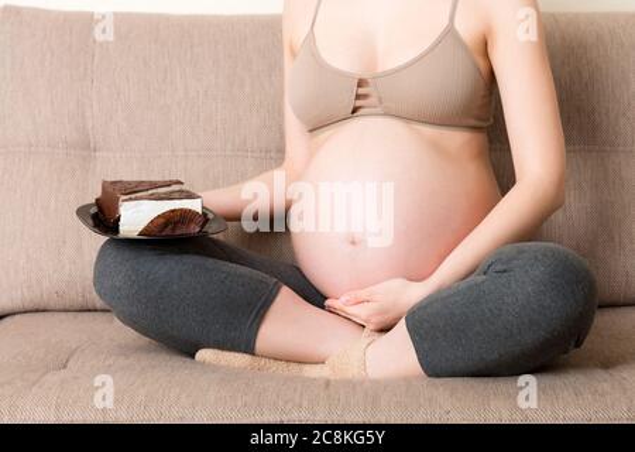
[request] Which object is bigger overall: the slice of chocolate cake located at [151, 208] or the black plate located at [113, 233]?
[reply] black plate
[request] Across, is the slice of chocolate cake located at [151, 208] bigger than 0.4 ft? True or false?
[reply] False.
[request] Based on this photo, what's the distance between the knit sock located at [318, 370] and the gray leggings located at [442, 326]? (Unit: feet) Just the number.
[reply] 0.7
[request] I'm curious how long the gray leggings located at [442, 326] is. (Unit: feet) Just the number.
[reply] 2.1
